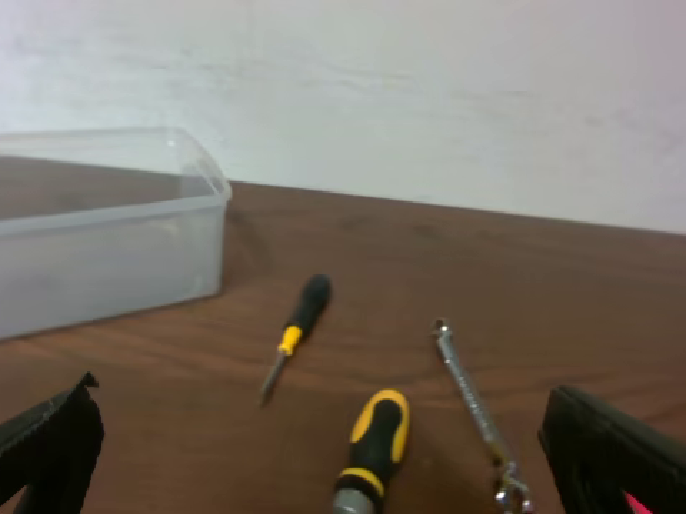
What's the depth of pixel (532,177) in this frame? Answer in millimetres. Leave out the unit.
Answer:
587
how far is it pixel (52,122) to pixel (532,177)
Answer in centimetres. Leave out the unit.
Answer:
60.8
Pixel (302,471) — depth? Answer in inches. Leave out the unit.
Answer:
10.5
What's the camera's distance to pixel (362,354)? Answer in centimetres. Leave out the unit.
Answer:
35.8
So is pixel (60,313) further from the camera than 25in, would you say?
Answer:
Nope
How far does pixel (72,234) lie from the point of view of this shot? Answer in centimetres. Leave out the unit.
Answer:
29.5
